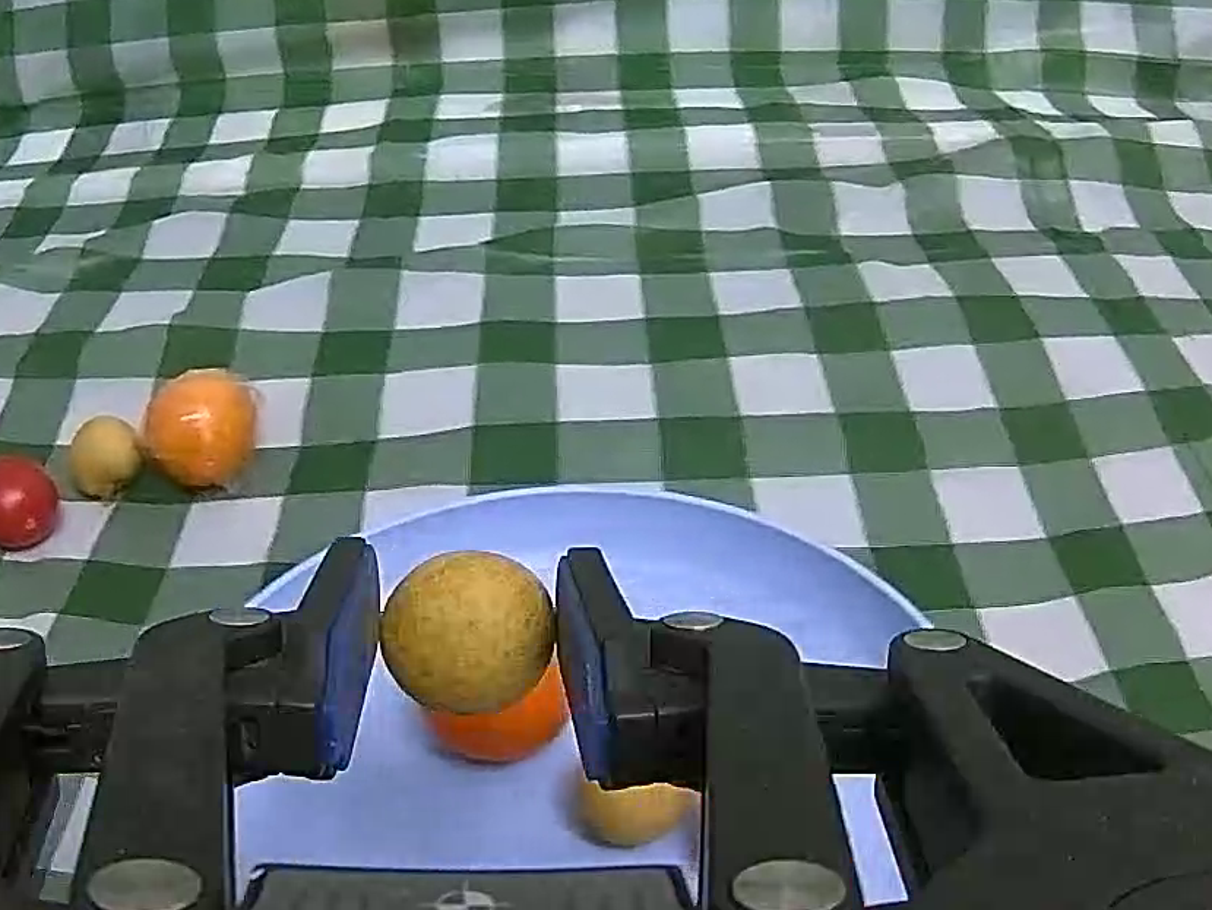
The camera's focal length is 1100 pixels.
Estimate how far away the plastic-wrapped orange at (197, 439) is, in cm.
37.0
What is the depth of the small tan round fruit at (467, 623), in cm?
13.0
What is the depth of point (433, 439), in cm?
36.9
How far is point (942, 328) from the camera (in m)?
0.39
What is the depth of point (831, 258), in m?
0.44
